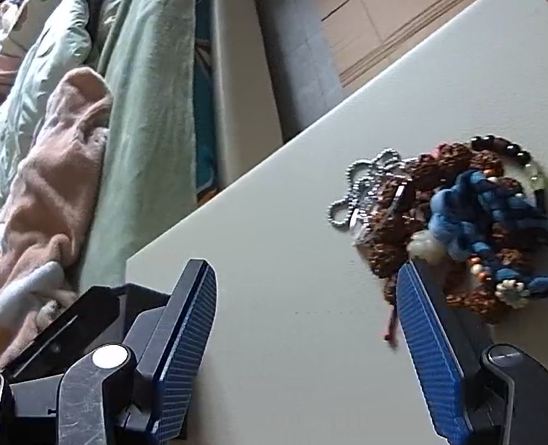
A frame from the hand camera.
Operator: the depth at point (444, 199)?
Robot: ~18.9 cm.
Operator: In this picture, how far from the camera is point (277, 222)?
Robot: ~31.1 cm.
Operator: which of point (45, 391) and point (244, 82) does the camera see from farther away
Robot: Point (244, 82).
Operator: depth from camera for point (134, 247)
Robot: ~48.0 cm.
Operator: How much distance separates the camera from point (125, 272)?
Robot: ~44.6 cm.
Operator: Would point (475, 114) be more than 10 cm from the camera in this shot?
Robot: Yep.
